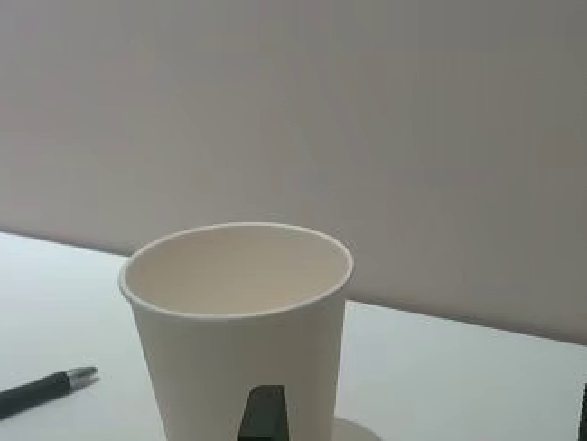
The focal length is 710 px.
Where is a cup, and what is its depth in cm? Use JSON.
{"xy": [239, 300], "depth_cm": 31.8}
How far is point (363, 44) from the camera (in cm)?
42.8
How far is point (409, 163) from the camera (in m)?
0.448
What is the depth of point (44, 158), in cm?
56.0
